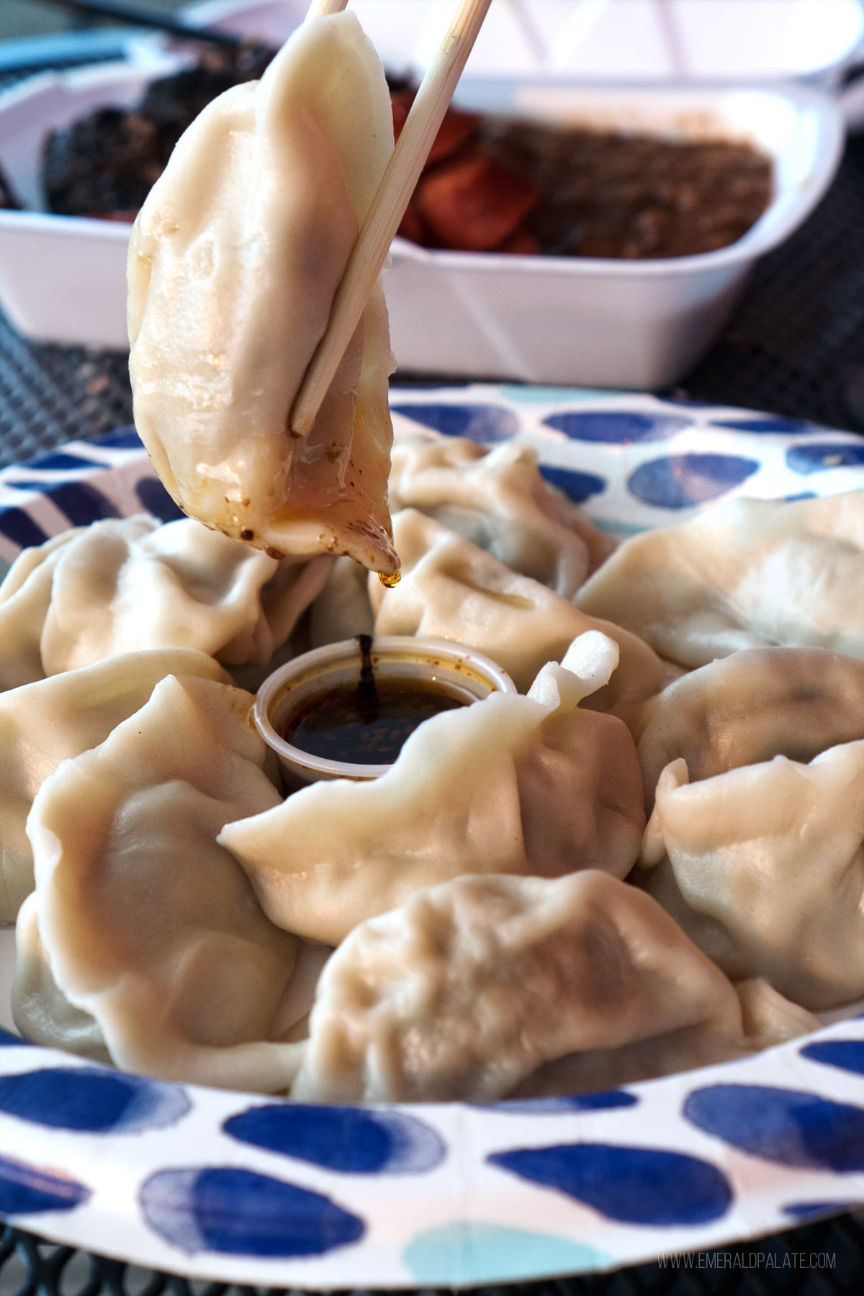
Give the true size of the white takeout container at pixel (346, 672) along its longest axis. Use cm. Number only.
Answer:
4.3
What width must the gripper clear to close on the steamed dumpling at pixel (268, 304) (cm)? Number only.
Answer:
3.8
Actual length of the steamed dumpling at pixel (268, 304), please. Use cm. Number only.
Answer:
7.8
